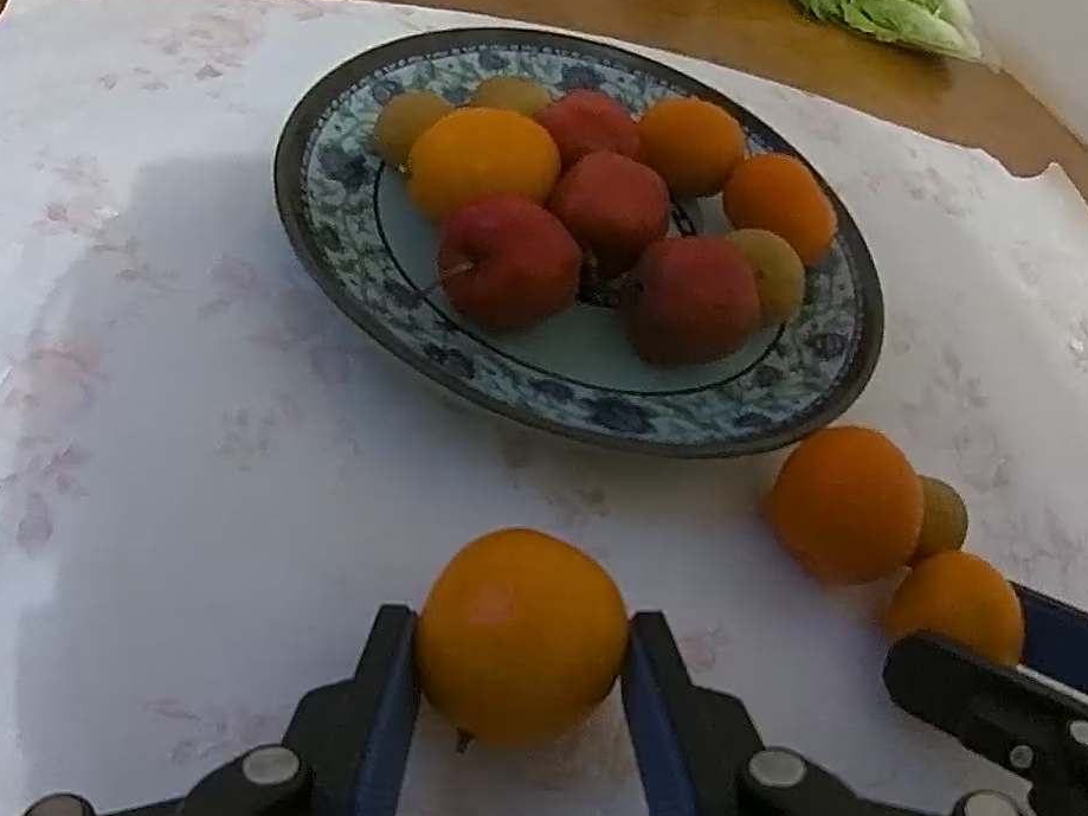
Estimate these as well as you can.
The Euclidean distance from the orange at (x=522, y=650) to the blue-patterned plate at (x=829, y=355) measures 0.128 m.
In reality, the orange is 0.034 m wide.
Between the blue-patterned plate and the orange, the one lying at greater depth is the blue-patterned plate.
